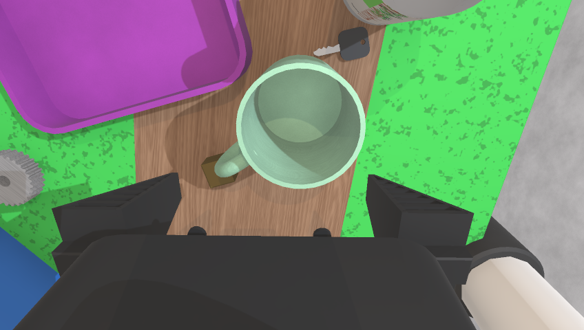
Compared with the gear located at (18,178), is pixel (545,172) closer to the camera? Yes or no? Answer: No
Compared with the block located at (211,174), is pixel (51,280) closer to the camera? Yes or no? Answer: No
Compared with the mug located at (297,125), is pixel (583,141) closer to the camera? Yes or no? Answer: No
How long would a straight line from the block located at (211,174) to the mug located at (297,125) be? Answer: Roughly 8.5 centimeters in a straight line.
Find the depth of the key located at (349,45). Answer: Close to 26.8 centimeters.
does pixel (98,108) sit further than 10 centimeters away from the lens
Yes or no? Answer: Yes
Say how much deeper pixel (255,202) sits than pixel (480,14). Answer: 6.1 centimeters farther.
